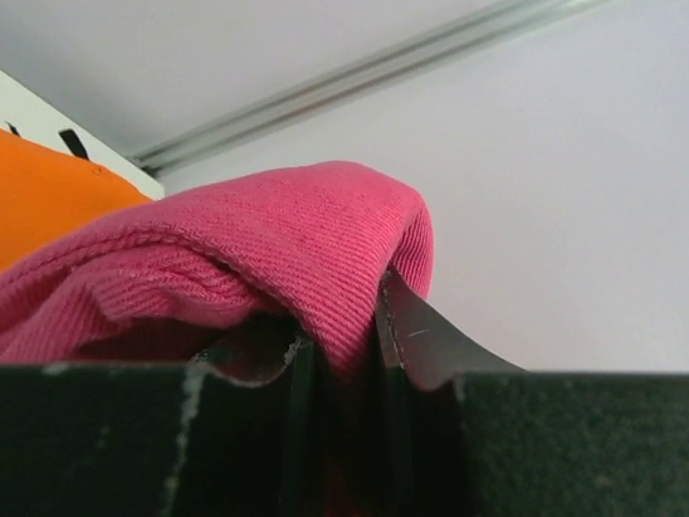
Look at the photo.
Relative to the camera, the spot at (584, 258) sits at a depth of 45.8 centimetres.
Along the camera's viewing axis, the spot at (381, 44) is 52.5 centimetres out.
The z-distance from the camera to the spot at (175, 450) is 3.7 centimetres.
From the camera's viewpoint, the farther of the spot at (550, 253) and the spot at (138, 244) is the spot at (550, 253).
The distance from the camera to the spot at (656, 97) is 48.6 centimetres.
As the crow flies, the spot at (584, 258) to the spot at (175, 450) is 48.3 centimetres.
